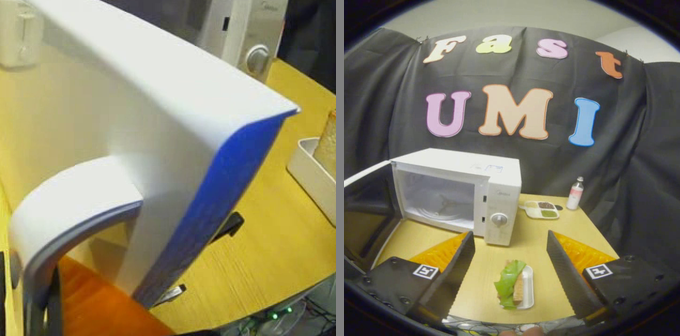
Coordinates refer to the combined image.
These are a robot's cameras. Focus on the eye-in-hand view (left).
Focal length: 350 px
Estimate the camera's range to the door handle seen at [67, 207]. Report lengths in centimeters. It's 10.1 centimeters away.
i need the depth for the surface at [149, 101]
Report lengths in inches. 3.7 inches.
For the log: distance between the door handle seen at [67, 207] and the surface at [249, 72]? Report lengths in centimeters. Approximately 44.5 centimeters.
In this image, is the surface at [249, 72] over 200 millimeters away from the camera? Yes.
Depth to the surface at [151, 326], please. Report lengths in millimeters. The depth is 100 millimeters.
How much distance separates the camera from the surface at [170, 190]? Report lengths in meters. Around 0.096 meters.
